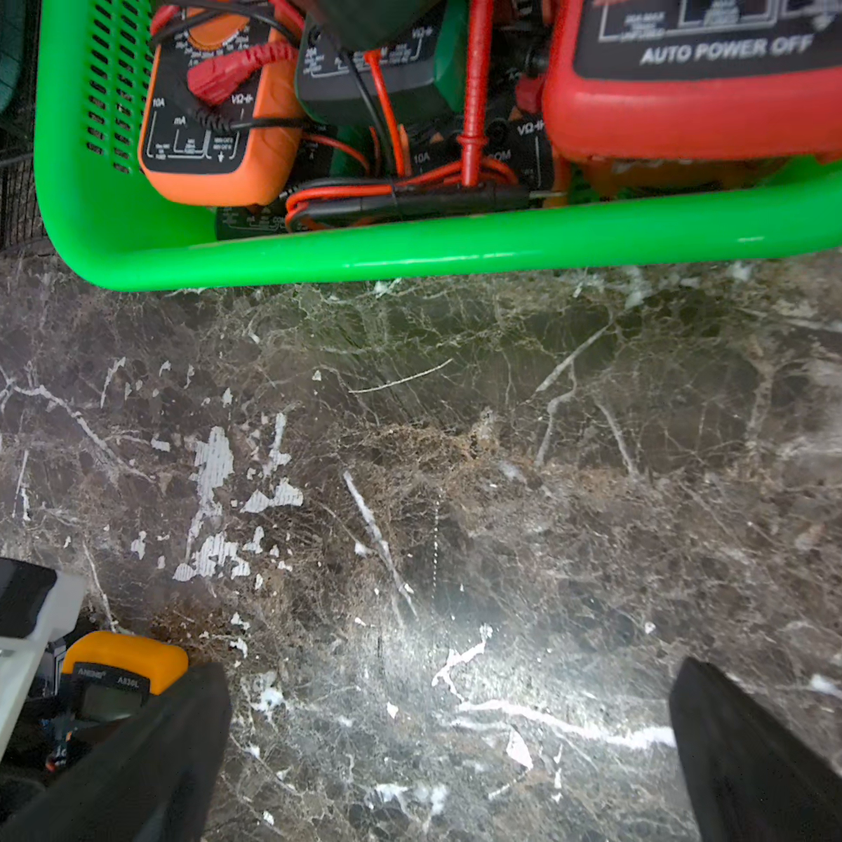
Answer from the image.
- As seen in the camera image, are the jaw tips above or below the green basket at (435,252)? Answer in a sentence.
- The jaw tips appear below the green basket at (435,252) in the camera image.
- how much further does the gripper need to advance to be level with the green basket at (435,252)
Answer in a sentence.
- The fingertips would draw even with the green basket at (435,252) after a forward move of 9.6 cm.
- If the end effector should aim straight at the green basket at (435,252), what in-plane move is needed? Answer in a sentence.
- For the TCP to aim directly at the green basket at (435,252), the required in-plane correction is 0.5 cm to the left and 6.6 cm up.
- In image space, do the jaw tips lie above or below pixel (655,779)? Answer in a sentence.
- In the picture, the jaw tips are above pixel (655,779).
